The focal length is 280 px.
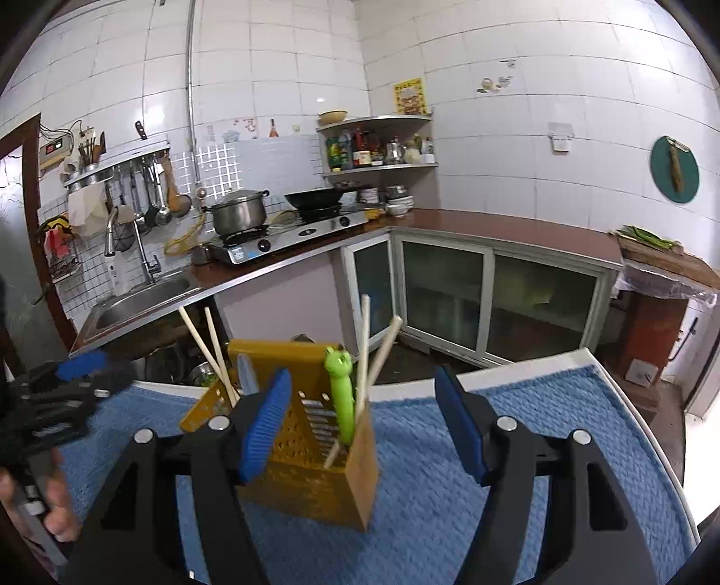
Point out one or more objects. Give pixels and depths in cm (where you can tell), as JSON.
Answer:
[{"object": "green frog-headed utensil", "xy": [340, 396], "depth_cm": 19.0}, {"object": "counter", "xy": [495, 225]}, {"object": "yellow caddy", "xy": [311, 468], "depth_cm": 14.9}, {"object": "blue towel", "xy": [559, 409], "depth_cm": 27.6}]

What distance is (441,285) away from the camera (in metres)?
1.340

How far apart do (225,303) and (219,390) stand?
2.624 feet

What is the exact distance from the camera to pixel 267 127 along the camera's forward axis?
1.353 m

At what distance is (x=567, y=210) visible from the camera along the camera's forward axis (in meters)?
1.140

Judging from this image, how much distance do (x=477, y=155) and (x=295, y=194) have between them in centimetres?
108.8

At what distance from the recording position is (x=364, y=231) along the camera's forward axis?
133.4 cm

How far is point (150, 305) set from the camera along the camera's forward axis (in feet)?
2.582

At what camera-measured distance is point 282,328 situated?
1.173m

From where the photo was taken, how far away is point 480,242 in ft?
3.483

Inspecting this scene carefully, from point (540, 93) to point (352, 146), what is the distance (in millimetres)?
1204

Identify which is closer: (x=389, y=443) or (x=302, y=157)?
(x=389, y=443)

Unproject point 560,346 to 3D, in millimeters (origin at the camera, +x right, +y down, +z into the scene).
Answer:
(864, 220, 955)

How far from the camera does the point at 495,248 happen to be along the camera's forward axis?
3.321 feet

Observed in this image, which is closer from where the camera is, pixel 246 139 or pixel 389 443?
pixel 389 443

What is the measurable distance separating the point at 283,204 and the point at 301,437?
156.2 centimetres

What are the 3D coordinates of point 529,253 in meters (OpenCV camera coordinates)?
(0.643, -0.162, 0.906)

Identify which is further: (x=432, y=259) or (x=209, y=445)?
(x=432, y=259)
